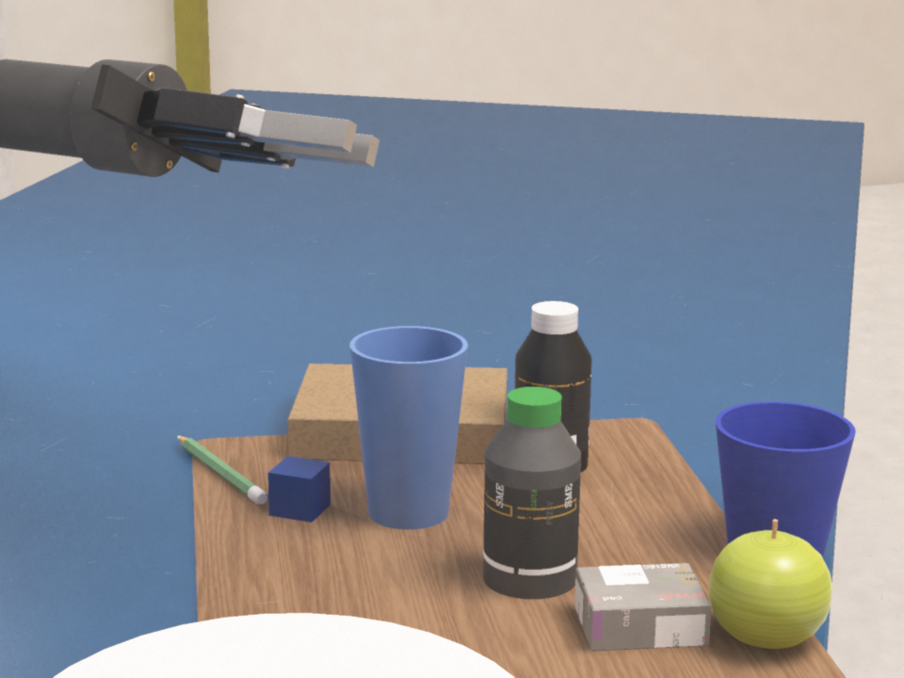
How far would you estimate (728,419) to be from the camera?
1.03 metres

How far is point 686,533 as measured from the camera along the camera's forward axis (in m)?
1.06

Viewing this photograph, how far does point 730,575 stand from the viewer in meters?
0.90

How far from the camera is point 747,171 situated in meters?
2.01

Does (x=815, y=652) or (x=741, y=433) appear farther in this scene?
(x=741, y=433)

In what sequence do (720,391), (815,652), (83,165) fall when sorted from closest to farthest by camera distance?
1. (815,652)
2. (720,391)
3. (83,165)

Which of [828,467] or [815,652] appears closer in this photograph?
[815,652]

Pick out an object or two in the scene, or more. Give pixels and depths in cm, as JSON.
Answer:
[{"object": "cube", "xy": [299, 489], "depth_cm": 106.2}, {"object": "bottle", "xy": [531, 500], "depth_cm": 95.1}]

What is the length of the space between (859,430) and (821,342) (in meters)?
1.82

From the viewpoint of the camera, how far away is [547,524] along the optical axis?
957 mm

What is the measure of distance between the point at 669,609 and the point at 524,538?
0.308 ft

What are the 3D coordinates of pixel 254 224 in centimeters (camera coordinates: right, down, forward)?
(-20.1, -11.7, 176.2)

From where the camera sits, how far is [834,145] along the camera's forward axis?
7.088 ft

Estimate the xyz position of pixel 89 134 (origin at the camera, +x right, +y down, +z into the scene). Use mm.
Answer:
(-194, -110, 928)

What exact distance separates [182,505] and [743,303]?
616 millimetres

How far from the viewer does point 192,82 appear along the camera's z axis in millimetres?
4104

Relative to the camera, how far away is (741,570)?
2.940ft

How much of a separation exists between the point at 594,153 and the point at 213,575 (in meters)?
1.21
